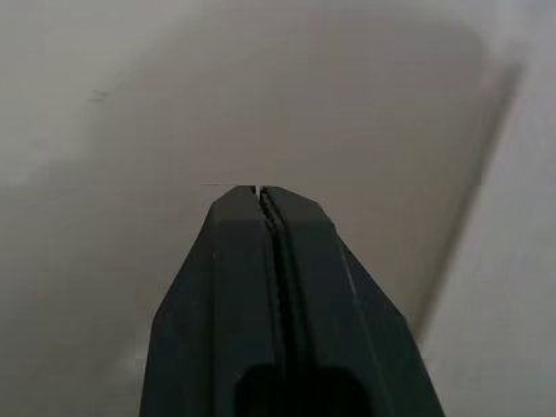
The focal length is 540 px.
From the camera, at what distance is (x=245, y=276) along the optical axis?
67mm

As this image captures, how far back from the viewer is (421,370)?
0.210 ft

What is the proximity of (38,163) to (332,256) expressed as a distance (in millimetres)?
61

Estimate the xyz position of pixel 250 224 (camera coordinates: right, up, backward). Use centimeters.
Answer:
(-0.4, -0.2, -7.5)

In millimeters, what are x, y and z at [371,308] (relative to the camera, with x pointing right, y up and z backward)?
(11, -12, -68)

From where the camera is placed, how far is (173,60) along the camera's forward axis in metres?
0.119

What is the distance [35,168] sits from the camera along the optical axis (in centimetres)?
9.7

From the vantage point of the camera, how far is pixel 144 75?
0.114m

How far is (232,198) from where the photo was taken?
8.5 cm

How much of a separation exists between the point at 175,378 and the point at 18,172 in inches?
2.28

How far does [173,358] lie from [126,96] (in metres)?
0.067

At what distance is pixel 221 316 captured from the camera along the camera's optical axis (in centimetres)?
6.2

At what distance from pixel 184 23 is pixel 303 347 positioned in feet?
0.295

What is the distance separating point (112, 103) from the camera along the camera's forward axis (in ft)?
0.355

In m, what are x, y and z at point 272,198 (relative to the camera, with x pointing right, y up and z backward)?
(-0.001, 0.002, -0.085)

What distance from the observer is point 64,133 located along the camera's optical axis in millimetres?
101
